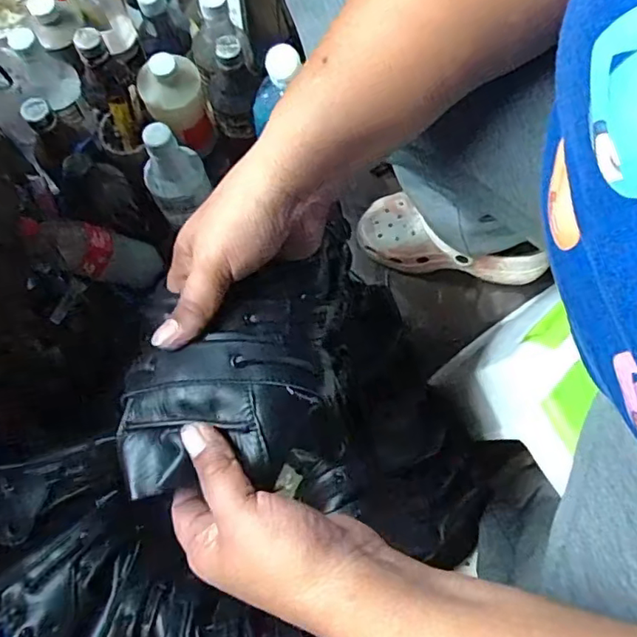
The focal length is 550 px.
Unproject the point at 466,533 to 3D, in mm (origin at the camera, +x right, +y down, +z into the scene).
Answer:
(138, 200, 514)

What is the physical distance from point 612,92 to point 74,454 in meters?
0.537

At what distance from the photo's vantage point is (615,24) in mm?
167

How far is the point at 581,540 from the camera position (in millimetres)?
311

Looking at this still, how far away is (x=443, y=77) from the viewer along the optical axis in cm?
27.9

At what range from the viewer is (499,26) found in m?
0.265

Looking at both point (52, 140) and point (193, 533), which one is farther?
point (52, 140)

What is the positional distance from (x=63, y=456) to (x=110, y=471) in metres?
0.052

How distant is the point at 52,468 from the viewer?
54.0 cm

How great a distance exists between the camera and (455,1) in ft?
0.841

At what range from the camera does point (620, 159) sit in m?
0.178

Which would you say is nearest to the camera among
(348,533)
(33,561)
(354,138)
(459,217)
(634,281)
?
(634,281)

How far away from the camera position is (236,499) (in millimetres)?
254

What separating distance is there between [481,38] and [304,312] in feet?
0.567

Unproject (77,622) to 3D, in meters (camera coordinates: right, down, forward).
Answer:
(-0.212, 0.268, 0.484)

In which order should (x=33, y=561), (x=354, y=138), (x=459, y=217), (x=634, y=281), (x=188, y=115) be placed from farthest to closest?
1. (x=188, y=115)
2. (x=459, y=217)
3. (x=33, y=561)
4. (x=354, y=138)
5. (x=634, y=281)

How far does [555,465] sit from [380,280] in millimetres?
366

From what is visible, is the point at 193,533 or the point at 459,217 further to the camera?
the point at 459,217

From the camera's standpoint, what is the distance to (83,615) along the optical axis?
0.488m

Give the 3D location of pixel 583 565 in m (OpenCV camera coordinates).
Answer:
(0.144, 0.134, 0.300)

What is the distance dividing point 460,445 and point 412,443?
47 millimetres

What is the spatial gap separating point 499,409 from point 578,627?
0.285m

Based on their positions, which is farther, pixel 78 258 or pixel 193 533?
pixel 78 258
